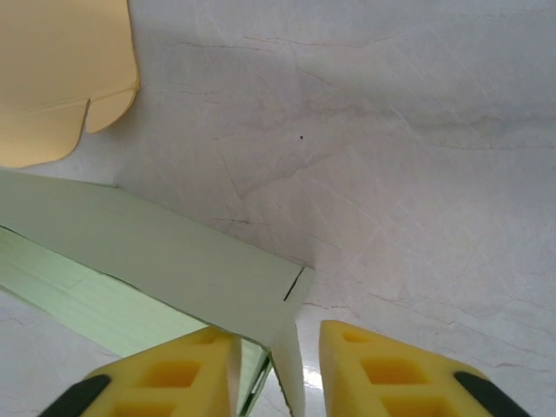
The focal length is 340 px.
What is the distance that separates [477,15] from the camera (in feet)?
0.635

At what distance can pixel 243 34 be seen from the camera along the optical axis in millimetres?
219

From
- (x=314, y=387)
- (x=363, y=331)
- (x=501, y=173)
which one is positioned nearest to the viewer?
(x=363, y=331)

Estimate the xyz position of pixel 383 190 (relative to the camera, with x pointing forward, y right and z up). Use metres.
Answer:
(0.206, 0.066, 0.011)

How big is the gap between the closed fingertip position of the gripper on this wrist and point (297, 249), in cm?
12.5

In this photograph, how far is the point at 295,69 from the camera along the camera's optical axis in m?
0.213

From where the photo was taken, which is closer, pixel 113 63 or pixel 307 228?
pixel 307 228

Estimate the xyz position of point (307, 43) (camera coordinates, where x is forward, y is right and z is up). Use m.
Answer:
(0.212, 0.021, 0.103)

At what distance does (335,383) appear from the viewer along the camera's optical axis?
0.235 feet

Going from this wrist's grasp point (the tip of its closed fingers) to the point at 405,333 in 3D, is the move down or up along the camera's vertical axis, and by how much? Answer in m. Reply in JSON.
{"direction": "down", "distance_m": 0.040}

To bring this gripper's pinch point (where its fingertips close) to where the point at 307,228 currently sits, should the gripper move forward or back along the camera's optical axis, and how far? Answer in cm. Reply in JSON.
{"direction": "forward", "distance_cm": 12.2}

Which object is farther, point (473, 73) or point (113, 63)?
point (113, 63)

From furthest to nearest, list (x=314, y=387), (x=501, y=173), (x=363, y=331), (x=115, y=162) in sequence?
(x=115, y=162)
(x=314, y=387)
(x=501, y=173)
(x=363, y=331)

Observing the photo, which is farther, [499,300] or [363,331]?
[499,300]

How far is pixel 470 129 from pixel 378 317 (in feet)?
0.406

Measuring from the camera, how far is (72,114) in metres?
0.243

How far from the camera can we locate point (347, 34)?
20.7 centimetres

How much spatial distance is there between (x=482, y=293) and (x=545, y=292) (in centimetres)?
3.2

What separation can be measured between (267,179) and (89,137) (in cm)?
13.4

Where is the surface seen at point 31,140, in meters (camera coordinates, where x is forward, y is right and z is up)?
(0.250, -0.179, 0.051)

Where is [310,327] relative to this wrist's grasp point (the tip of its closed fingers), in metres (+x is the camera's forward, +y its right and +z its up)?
(0.123, 0.022, -0.039)

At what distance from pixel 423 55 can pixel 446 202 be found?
8.8 centimetres

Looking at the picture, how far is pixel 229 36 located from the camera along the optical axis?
8.68 inches

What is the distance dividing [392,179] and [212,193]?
0.374 feet

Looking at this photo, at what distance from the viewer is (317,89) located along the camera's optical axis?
211mm

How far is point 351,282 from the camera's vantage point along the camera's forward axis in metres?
0.211

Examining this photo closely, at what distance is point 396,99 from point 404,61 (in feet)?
0.075
